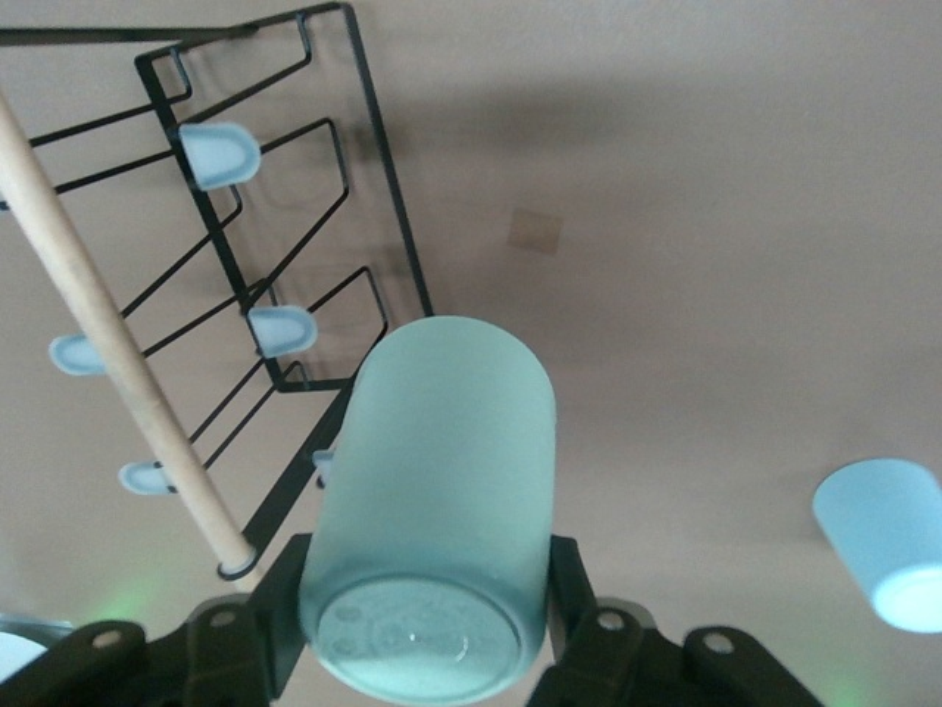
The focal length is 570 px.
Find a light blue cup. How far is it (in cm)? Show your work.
Pixel: (891, 545)
Endpoints: (877, 458), (877, 616)
Span in pixels = 616 - 458 = 158 px
Real span ~ 9.7 cm
Depth = focal length * real span / span in pixels = 570 * 9.7 / 158 = 35.0 cm
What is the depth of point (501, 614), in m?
0.119
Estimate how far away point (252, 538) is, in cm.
30.6
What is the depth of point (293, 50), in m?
0.308
